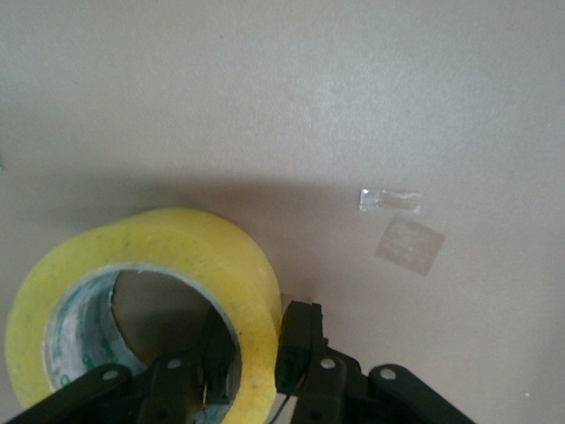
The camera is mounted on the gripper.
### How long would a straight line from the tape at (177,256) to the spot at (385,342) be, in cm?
My estimate is 12.3cm.

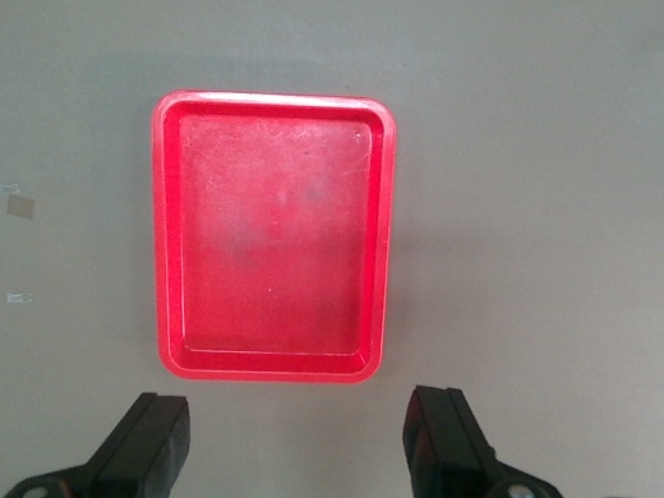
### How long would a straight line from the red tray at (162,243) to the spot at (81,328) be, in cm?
My estimate is 16.3cm.

